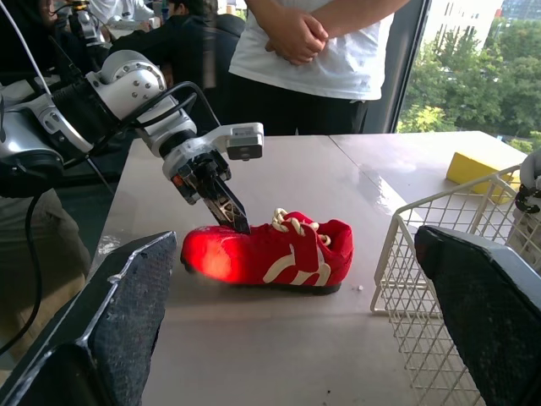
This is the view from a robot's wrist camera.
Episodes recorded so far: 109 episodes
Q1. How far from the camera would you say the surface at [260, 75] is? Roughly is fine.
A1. 73 cm

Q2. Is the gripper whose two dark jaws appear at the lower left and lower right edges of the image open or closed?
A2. The gripper is open, as its two jaws are widely separated.

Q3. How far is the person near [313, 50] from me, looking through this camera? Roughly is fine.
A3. 63 cm

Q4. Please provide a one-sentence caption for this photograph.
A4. A robotic arm reaches down to a red shoe on a pale table beside a white wire basket.

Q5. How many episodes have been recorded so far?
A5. A total of 109 episodes have been recorded so far.

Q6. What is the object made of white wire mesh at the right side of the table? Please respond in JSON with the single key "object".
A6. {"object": "basket"}

